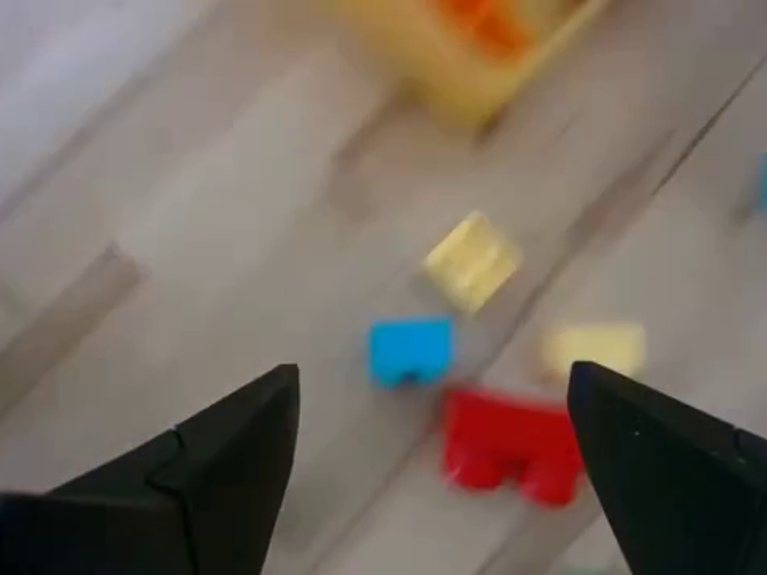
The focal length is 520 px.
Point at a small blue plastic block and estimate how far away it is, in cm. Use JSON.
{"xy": [411, 347], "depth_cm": 20.6}
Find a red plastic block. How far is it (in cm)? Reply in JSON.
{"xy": [516, 443], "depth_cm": 20.3}
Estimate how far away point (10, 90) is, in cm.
24.3
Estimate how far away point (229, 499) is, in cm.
7.0
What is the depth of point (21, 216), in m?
0.235
